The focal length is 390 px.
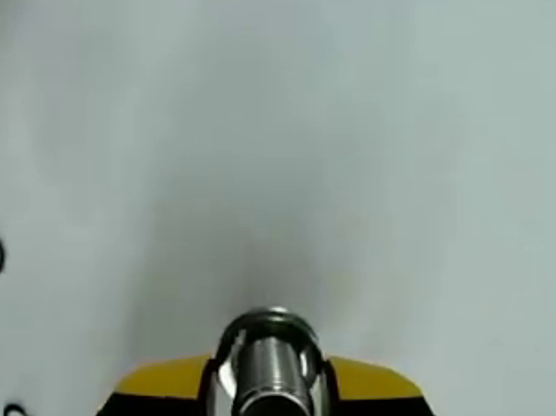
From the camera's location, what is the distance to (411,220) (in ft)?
0.49

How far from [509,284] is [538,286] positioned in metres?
0.02

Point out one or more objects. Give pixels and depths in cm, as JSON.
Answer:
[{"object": "large bolt", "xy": [272, 394], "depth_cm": 7.8}]

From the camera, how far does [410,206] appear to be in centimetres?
15.0

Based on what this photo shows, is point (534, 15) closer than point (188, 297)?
No

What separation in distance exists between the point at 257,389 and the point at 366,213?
0.286 ft

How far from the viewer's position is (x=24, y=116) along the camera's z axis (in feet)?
0.48

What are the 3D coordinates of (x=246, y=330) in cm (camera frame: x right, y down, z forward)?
(-1.0, 4.2, 12.7)

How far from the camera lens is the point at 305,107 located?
0.500 ft

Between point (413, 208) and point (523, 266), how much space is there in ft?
0.21

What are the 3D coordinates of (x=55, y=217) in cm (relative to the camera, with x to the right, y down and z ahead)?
(-9.2, 0.5, 14.3)

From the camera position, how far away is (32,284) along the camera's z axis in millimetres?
140

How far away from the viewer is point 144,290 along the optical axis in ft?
0.47

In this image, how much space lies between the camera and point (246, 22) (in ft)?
0.51

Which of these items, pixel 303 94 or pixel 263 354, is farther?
pixel 303 94

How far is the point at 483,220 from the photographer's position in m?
0.15

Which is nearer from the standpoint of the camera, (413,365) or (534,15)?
(413,365)

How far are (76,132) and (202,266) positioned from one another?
0.257ft
